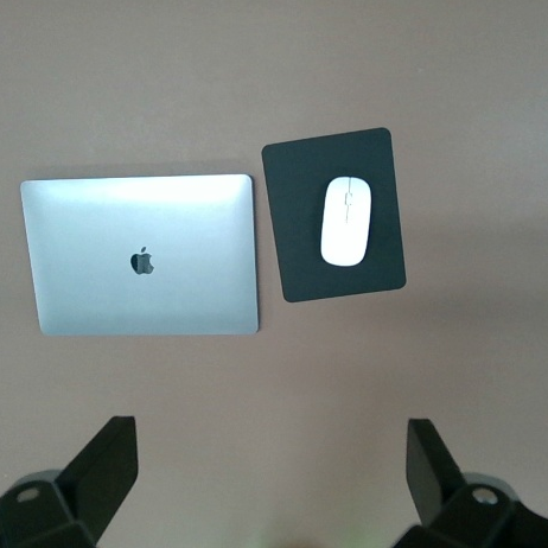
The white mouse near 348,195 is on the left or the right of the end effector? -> right
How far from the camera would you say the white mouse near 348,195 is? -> 56.5 cm
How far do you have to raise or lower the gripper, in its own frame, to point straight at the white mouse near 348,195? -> up by 11.6 cm
